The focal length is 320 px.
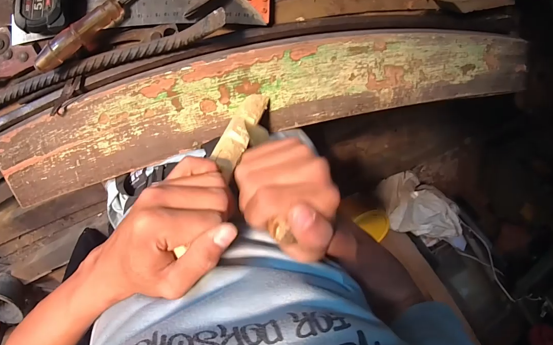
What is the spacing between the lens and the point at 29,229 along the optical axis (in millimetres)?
1232

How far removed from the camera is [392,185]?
62.91 inches

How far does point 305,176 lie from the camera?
20.4 cm

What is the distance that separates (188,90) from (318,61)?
15.5 centimetres

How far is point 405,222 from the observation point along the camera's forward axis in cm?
156.4

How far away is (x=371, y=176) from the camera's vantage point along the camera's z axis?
1.57 metres

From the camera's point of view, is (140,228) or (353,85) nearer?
(140,228)

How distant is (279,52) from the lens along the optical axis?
342 mm

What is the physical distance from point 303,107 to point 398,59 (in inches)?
6.02

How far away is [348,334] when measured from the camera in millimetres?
176

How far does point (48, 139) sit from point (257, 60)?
0.847 feet

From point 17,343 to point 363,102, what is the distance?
514mm

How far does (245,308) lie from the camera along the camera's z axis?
0.19 meters

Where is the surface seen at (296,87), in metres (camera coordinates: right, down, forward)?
(0.025, -0.102, 0.369)

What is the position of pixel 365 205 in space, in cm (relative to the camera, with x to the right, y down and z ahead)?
(46.5, 16.0, 158.9)

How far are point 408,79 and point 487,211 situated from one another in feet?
6.05

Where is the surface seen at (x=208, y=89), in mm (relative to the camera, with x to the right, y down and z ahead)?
(-73, -94, 337)

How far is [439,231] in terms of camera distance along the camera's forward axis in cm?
144.5

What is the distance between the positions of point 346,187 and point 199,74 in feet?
4.25
